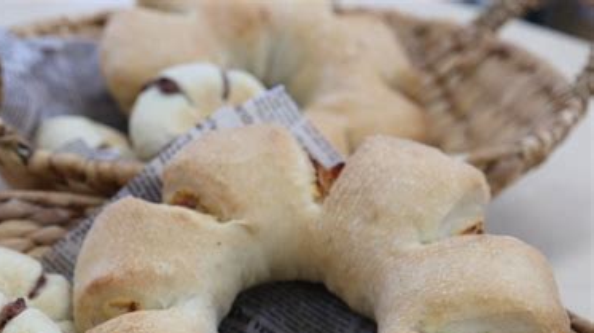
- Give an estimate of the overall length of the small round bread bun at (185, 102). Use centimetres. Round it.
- Somewhere around 8 centimeters.
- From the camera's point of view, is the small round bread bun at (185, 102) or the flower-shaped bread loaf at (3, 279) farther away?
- It would be the small round bread bun.
